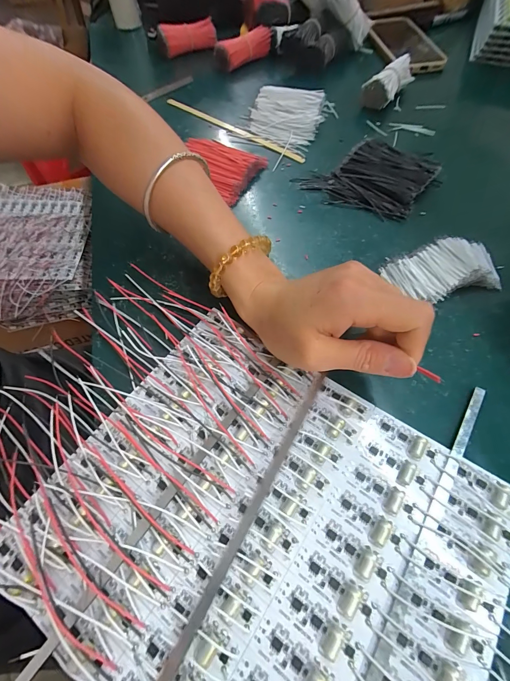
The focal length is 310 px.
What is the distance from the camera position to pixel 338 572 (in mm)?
161

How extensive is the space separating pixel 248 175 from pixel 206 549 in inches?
12.98

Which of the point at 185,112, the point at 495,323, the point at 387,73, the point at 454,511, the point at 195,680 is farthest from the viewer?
the point at 185,112

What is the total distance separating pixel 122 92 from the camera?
225mm

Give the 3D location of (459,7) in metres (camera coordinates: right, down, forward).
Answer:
(0.308, -0.502, 0.464)

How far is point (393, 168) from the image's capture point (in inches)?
11.95

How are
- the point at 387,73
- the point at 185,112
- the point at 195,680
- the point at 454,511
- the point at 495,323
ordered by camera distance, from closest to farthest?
the point at 195,680
the point at 454,511
the point at 495,323
the point at 387,73
the point at 185,112

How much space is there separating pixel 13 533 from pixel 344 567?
18.1 centimetres

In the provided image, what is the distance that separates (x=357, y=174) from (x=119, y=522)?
350 millimetres

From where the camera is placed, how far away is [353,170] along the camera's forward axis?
31.1 cm

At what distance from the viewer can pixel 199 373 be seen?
21.3cm

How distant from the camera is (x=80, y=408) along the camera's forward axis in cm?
20.7

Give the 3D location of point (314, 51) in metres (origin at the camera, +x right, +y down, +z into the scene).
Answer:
(0.079, -0.385, 0.411)

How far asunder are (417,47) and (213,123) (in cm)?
41.2

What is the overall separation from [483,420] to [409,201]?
0.674ft

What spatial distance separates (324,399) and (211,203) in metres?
0.159

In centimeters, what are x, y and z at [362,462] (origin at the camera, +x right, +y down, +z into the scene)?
(6.5, 7.4, 18.8)

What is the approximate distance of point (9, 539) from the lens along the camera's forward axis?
0.169 m

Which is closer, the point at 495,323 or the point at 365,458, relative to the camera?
the point at 365,458

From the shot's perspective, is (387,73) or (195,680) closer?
(195,680)

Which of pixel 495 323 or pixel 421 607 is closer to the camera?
pixel 421 607

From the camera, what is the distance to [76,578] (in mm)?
162

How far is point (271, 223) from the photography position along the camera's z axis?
29.7cm
